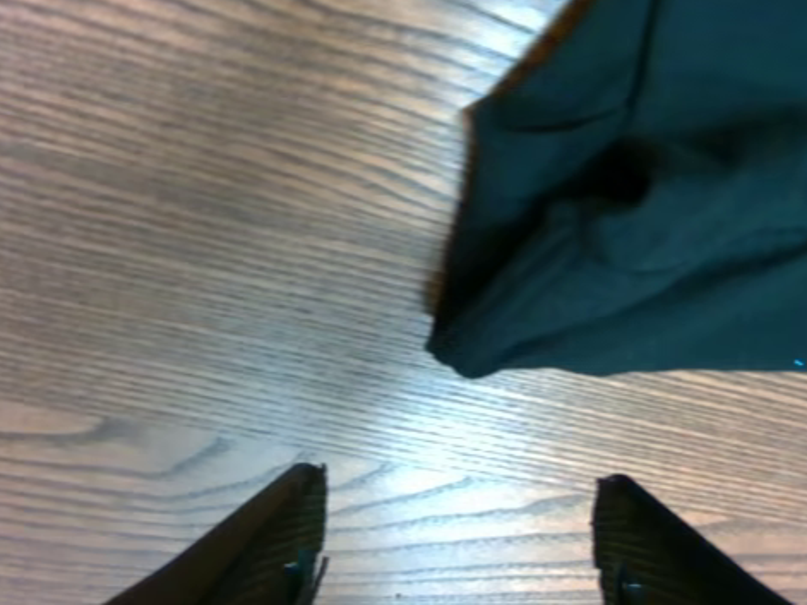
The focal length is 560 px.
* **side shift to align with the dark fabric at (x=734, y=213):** Right: 8.2 cm
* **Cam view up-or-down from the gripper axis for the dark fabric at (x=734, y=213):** Up
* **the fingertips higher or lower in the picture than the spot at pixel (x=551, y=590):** Higher
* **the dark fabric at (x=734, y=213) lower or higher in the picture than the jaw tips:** Higher
